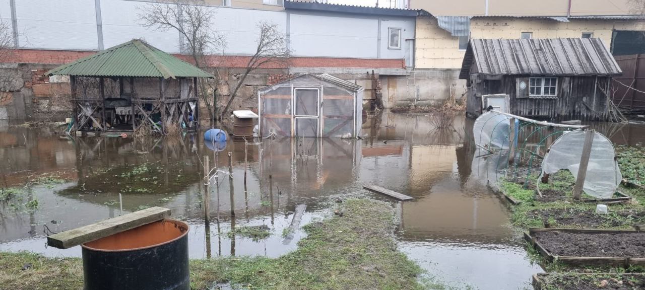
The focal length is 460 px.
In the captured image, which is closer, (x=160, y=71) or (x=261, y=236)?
(x=261, y=236)

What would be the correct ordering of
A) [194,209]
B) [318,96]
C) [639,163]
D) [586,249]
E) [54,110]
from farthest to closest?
[54,110]
[318,96]
[639,163]
[194,209]
[586,249]

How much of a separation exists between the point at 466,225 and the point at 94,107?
52.2 feet

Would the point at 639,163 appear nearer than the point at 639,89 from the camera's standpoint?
Yes

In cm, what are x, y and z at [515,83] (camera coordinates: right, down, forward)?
(926, -296, 2217)

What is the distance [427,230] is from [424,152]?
7296mm

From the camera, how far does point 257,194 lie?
30.8 feet

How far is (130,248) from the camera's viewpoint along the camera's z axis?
15.1 ft

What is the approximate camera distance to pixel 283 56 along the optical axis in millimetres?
25094

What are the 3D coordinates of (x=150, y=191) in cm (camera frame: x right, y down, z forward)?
(-355, 96, 958)

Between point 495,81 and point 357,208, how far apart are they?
16.6 metres

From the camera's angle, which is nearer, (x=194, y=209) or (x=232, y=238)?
(x=232, y=238)

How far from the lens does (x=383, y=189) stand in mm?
9727

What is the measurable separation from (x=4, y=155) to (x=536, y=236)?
14.1m

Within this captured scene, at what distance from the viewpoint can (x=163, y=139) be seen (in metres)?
16.8

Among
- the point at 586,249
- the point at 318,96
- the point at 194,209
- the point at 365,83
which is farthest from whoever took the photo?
the point at 365,83

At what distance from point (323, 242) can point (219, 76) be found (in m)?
18.6

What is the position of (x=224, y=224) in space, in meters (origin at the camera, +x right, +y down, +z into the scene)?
(-1.58, 1.29, 7.52)

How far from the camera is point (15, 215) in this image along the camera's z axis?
7969mm

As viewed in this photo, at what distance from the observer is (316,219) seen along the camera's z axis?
25.7 ft

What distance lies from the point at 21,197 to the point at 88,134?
30.6 feet

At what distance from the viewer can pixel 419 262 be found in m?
6.08

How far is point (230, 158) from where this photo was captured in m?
8.30
